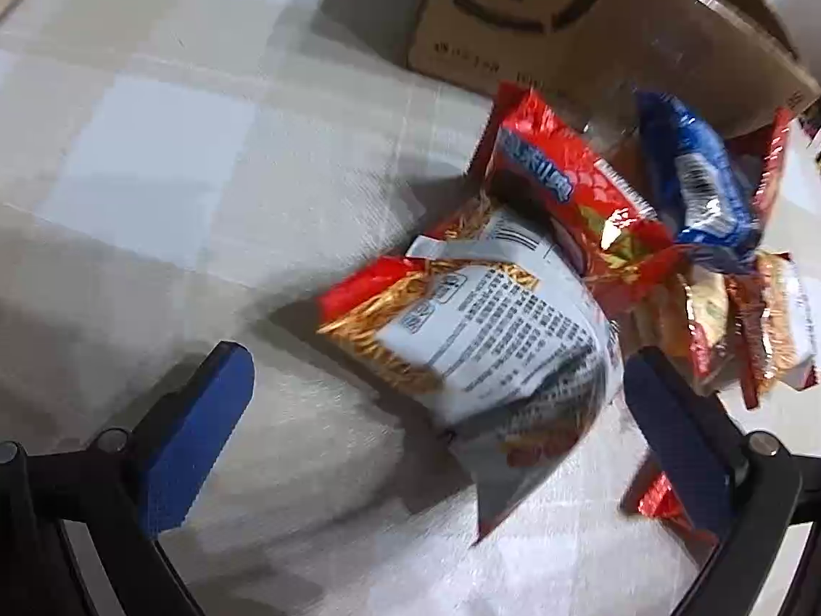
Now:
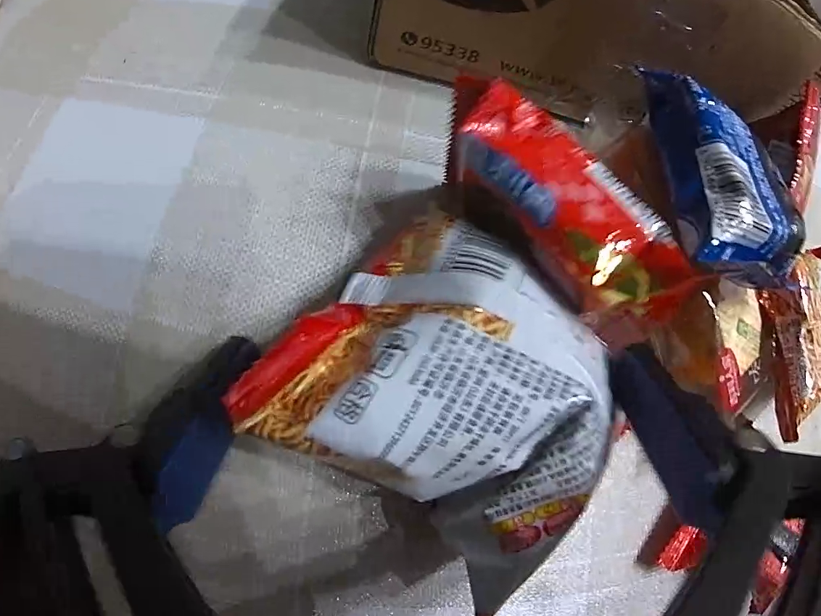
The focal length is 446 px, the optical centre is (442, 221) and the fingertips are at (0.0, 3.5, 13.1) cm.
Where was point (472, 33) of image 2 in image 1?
[496, 48]
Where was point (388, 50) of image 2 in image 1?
[422, 56]
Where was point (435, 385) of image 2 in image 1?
[477, 313]
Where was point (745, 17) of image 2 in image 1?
[728, 50]
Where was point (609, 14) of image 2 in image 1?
[613, 41]
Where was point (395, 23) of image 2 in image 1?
[431, 34]
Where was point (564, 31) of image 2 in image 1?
[573, 53]
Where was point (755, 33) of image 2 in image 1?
[735, 64]
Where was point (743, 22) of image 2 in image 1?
[725, 55]
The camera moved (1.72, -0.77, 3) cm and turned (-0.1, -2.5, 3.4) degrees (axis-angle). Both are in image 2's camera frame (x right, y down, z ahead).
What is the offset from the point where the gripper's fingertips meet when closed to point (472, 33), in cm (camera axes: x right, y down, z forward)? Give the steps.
Same point in image 1: (496, 48)
Lens distortion: small
Corrected for the turn = (496, 48) rotated by (0.1, 2.5, -3.4) degrees = (505, 43)
Disparity in x = 505 - 472 = 33 px
Pixels from centre = 505 - 442 = 63 px
Depth = (focal length * move right - pixels from centre * move ahead) / disparity = (446 * 1.72 - 63 * 3) / 33 = (767.12 - 189) / 33 = 578.12 / 33 = 17.5 cm
Right of the camera ~ 1.2 cm
Down from the camera ~ -7.8 cm
Offset = (right, down, depth) - fingertips = (1.2, -7.8, 17.5) - (0.0, 3.5, 13.1) = (1.2, -11.3, 4.4) cm
Would the fingertips close on that exact spot? no
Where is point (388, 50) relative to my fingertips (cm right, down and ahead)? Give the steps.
Same point in image 1: (422, 56)
Lens distortion: small
Corrected for the turn = (422, 56) rotated by (0.1, 2.5, -3.4) degrees = (432, 56)
Disparity in x = 432 - 388 = 44 px
Pixels from centre = 432 - 442 = -10 px
Depth = (focal length * move right - pixels from centre * move ahead) / disparity = (446 * 1.72 - (-10) * 3) / 44 = (767.12 - (-30)) / 44 = 797.12 / 44 = 18.1 cm
Right of the camera ~ -2.3 cm
Down from the camera ~ -7.3 cm
Offset = (right, down, depth) - fingertips = (-2.3, -7.3, 18.1) - (0.0, 3.5, 13.1) = (-2.3, -10.8, 5.0) cm
Would the fingertips close on that exact spot? no
